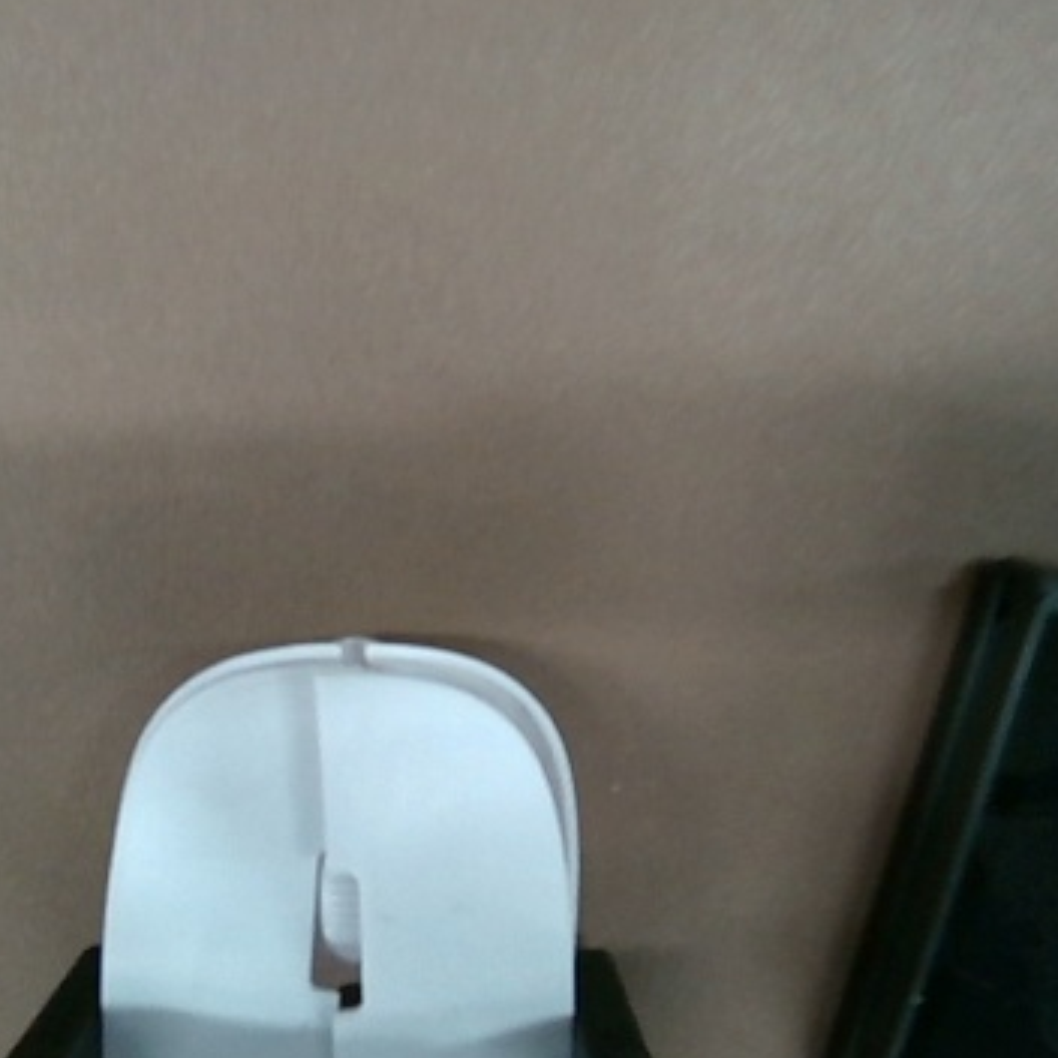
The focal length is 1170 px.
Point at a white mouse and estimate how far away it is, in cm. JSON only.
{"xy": [338, 933], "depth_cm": 13.8}
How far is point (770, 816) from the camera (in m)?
0.149
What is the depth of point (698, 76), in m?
0.131
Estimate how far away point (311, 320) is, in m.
0.138
